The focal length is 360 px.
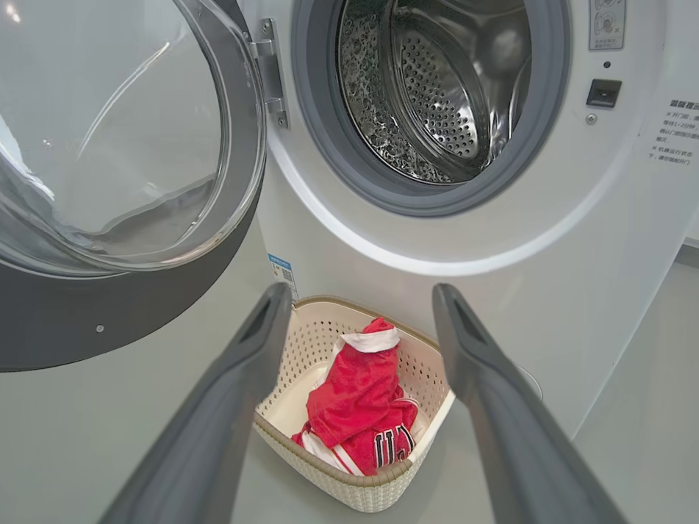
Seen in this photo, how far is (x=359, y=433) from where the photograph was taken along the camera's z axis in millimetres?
462

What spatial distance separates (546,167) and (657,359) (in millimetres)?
527

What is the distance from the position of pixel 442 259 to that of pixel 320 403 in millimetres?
258

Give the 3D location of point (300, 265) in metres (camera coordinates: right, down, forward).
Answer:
(-0.089, 0.004, 0.648)

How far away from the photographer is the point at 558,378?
43.8 centimetres

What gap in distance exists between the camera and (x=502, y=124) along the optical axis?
68.7 cm

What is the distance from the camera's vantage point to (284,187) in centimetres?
57.4

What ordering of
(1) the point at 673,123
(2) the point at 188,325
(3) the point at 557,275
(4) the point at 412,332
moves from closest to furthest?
1. (1) the point at 673,123
2. (3) the point at 557,275
3. (4) the point at 412,332
4. (2) the point at 188,325

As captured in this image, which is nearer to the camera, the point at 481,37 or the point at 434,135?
the point at 481,37

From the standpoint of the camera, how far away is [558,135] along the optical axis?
1.102ft

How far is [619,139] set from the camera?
30.4 centimetres

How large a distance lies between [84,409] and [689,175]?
851mm

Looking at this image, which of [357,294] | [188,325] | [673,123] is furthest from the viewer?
[188,325]

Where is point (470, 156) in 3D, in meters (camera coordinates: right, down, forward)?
(0.249, -0.218, 0.761)

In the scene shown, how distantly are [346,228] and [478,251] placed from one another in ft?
0.666

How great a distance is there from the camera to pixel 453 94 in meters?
0.737

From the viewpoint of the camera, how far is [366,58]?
717 mm

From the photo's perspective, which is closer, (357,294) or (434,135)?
(357,294)

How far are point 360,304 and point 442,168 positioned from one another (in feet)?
1.243

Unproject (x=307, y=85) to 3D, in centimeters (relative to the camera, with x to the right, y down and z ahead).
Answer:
(-5.5, -22.9, 48.1)

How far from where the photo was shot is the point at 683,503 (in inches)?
16.95

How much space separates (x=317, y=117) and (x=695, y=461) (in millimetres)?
722
